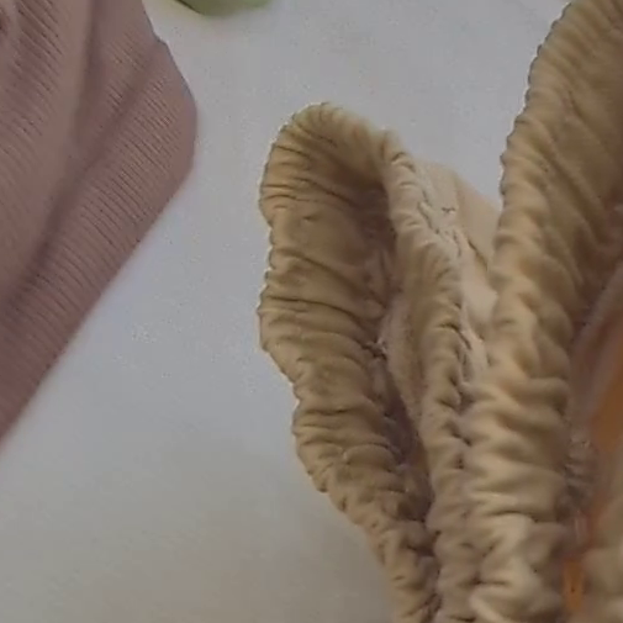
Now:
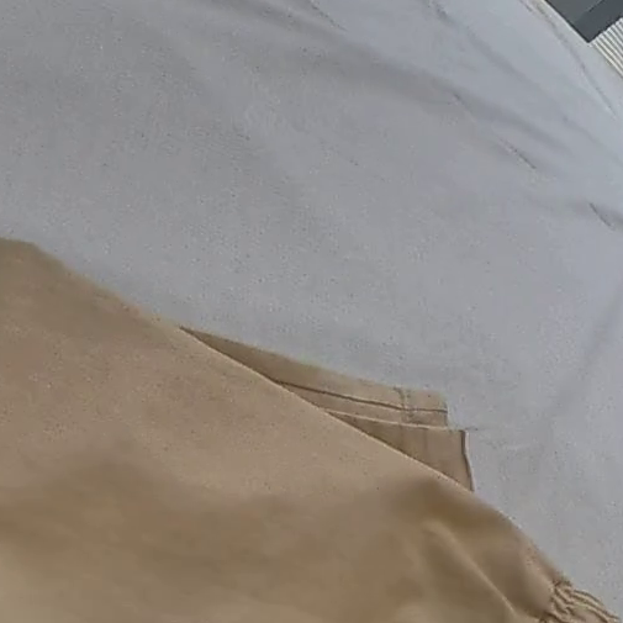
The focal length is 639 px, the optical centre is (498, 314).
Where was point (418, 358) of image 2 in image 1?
out of view
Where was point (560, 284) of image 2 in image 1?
out of view
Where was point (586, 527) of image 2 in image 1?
out of view
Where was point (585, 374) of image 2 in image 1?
out of view
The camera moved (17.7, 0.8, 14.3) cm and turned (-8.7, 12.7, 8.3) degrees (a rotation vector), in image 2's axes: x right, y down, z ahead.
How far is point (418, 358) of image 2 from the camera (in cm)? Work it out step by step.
Same point in image 1: out of view, so can't triangulate
Estimated depth ≈ 32.6 cm
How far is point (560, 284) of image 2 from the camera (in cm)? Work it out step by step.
Same point in image 1: out of view, so can't triangulate
Estimated depth ≈ 51.5 cm
